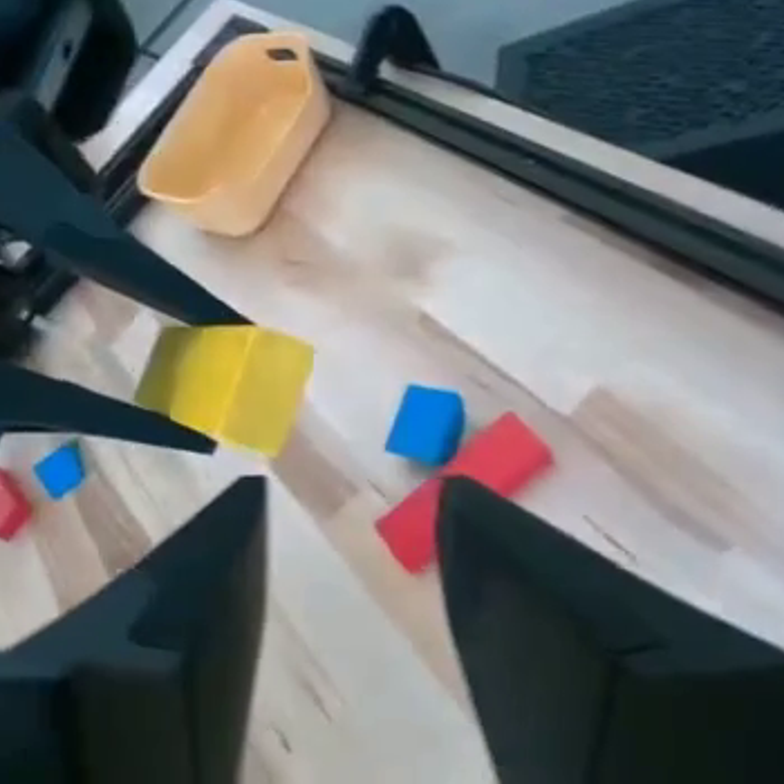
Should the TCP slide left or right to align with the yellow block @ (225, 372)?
left
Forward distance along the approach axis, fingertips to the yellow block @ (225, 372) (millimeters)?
48 millimeters
